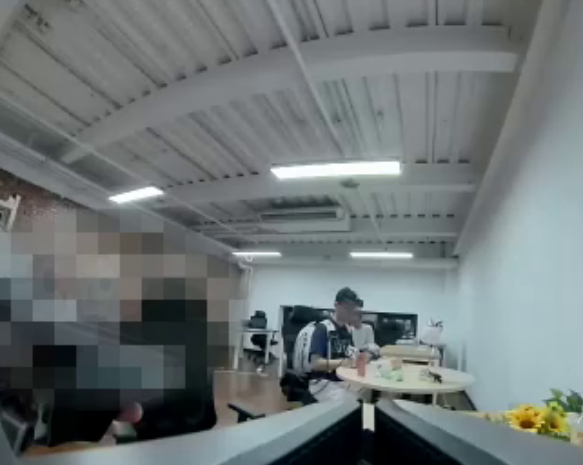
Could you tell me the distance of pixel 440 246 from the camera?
4.457 meters

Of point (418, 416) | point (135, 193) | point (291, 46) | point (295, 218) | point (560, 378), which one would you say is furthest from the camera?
point (295, 218)

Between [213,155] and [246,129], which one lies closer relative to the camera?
[246,129]

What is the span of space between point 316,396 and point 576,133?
2457 millimetres

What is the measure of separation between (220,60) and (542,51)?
2.319 metres

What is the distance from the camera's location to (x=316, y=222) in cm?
446.3

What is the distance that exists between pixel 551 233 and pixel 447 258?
3477mm

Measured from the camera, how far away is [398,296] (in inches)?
179.04

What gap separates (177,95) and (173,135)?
3.049ft

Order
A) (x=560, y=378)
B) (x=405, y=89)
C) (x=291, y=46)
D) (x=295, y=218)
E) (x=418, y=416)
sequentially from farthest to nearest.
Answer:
(x=295, y=218)
(x=405, y=89)
(x=291, y=46)
(x=560, y=378)
(x=418, y=416)

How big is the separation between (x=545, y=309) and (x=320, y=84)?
2.443 m

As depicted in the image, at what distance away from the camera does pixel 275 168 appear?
8.500ft

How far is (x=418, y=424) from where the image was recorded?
68 millimetres

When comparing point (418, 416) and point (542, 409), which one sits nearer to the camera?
point (418, 416)

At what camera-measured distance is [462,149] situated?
2582mm

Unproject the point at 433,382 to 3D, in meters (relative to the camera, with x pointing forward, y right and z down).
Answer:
(1.384, 0.843, 0.942)

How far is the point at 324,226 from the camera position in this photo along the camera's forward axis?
14.923 ft

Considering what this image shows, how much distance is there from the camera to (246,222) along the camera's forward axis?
5.168 metres

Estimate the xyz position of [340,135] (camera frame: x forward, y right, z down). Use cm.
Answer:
(284.2, 48.5, -104.2)

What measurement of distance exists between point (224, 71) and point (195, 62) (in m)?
0.324

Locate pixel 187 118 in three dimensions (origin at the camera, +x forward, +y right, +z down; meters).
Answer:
(2.900, -1.122, -1.188)

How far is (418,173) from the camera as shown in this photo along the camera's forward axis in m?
2.968

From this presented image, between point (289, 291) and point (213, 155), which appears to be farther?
point (289, 291)
